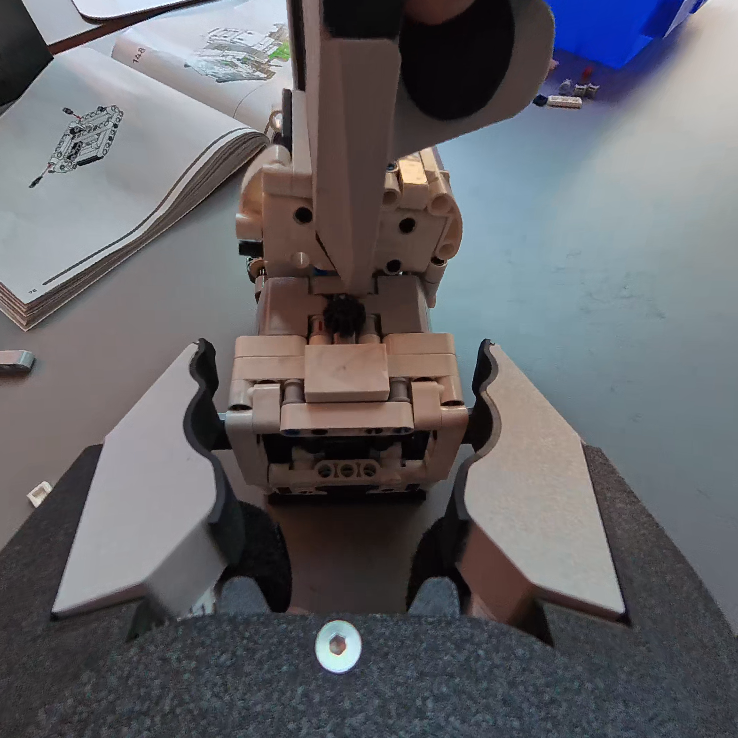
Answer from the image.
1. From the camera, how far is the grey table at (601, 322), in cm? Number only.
21.1
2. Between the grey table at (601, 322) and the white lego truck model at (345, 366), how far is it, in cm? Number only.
16.6
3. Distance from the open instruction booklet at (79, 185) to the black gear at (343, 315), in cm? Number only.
23.5
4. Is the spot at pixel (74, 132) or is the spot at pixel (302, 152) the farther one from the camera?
spot at pixel (74, 132)
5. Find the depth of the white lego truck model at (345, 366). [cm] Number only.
11.1
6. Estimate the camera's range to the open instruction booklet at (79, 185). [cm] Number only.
23.5
